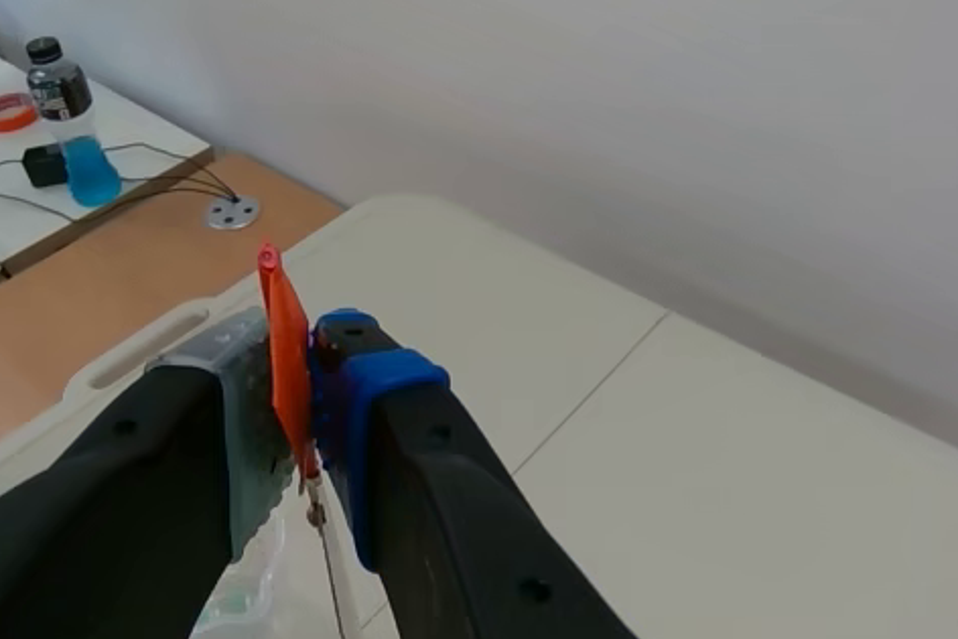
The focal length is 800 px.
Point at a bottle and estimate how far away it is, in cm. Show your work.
Location: (57, 82)
Endpoints: (40, 39), (104, 201)
Span in the image = √((104 - 40)² + (201 - 39)²) = 174 px
Actual span ≈ 22.4 cm
Depth = focal length × actual span / span in the image = 800 × 22.4 / 174 = 103.0 cm
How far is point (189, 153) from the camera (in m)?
1.16
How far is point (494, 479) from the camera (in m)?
0.08
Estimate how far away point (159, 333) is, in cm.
61.0
